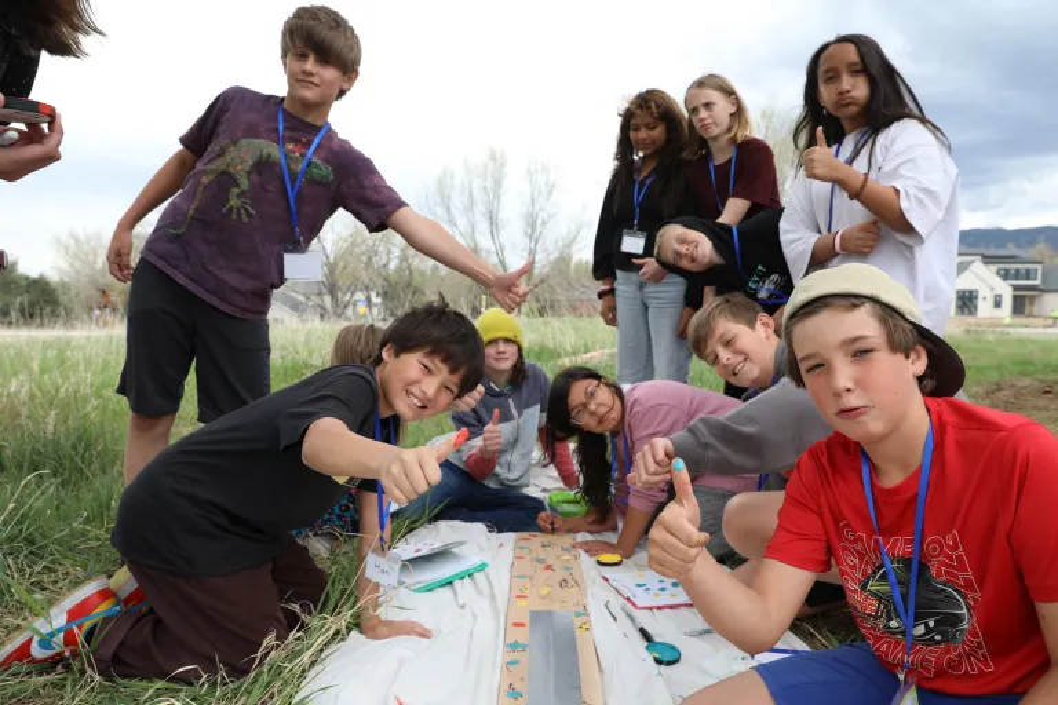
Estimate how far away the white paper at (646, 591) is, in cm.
240.0
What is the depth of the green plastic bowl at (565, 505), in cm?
344.9
